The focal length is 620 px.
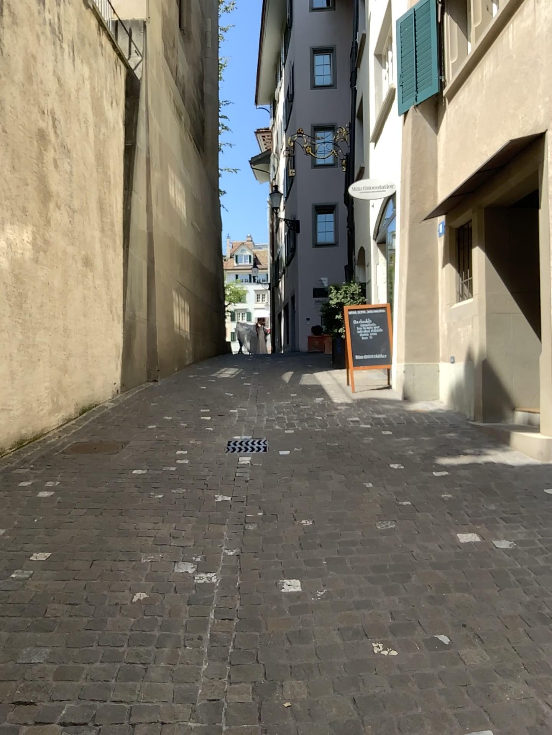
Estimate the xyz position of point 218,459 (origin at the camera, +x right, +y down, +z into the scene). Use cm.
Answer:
(-46, 74, 488)

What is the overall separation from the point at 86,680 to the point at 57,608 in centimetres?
54

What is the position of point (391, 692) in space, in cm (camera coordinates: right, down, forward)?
(38, 110, 208)

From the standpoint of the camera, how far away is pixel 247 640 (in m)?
2.41

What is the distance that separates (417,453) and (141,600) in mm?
2798

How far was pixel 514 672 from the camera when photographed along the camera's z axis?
216cm

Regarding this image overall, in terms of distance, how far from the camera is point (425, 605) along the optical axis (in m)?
2.61

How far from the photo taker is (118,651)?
2.31 m

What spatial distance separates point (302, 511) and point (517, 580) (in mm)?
1350

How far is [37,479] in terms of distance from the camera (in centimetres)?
432

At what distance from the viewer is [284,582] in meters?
2.87

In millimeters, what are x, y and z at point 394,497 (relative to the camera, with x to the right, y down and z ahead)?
(747, 841, 3959)

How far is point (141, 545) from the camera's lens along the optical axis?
326cm

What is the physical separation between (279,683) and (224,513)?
1644mm

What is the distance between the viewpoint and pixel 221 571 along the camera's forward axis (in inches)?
118

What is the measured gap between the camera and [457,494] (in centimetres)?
394
